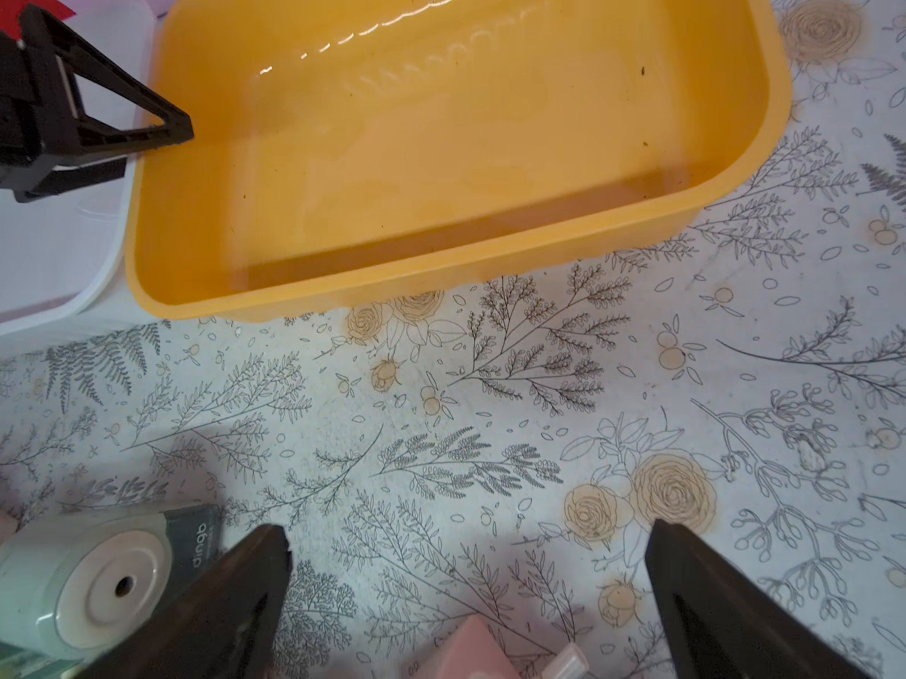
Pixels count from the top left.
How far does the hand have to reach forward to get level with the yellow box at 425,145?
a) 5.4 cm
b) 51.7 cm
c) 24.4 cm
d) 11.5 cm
c)
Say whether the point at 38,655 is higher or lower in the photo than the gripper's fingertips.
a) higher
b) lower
b)
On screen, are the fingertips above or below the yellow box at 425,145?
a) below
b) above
a)
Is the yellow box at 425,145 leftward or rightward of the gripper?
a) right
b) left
b)
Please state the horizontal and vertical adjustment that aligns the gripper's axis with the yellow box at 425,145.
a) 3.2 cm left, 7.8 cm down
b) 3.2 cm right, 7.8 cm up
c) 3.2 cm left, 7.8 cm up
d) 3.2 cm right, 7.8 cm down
c)
